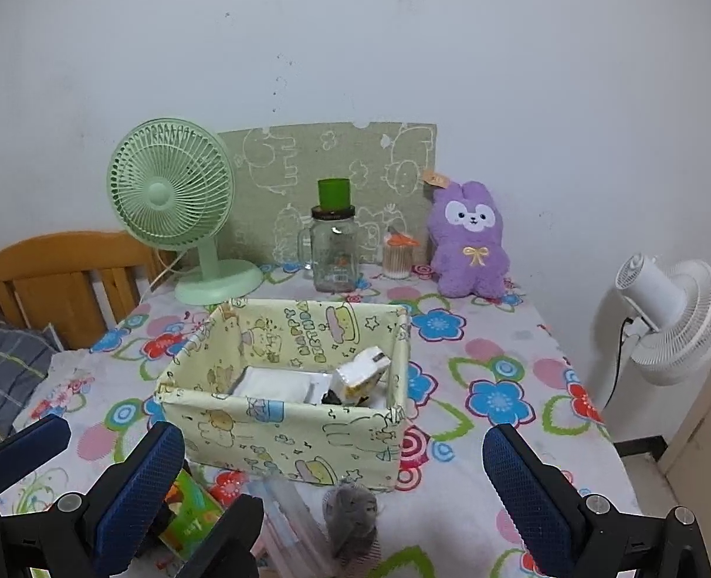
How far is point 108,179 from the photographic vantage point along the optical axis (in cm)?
46.0

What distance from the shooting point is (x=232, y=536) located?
0.076 metres

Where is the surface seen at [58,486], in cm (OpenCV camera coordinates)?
(-30.1, 19.4, 23.2)

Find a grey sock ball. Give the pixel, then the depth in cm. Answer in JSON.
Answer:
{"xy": [350, 514], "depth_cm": 20.1}

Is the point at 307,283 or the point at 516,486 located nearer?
the point at 516,486

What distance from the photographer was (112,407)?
1.145 ft

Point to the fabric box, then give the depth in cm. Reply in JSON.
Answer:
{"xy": [277, 432], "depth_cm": 24.8}

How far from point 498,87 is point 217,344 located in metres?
0.644

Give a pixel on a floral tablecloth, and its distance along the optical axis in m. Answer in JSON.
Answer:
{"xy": [453, 514], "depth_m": 0.244}

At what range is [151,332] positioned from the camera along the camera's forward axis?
50.7 centimetres

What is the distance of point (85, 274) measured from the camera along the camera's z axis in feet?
2.493

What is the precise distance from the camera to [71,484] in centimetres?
23.9

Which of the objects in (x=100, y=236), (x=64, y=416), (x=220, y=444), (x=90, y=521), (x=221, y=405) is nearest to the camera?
(x=90, y=521)

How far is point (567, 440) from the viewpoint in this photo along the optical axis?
0.302 m

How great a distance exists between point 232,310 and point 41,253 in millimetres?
830

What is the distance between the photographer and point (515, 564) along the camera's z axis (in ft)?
0.635

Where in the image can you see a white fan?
[670, 313]

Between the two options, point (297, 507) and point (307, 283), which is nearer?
point (297, 507)

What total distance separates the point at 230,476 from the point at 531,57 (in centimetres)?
81.2

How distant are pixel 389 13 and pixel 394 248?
1.486 ft

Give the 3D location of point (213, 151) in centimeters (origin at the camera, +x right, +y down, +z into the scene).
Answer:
(-19.8, -20.0, 46.3)
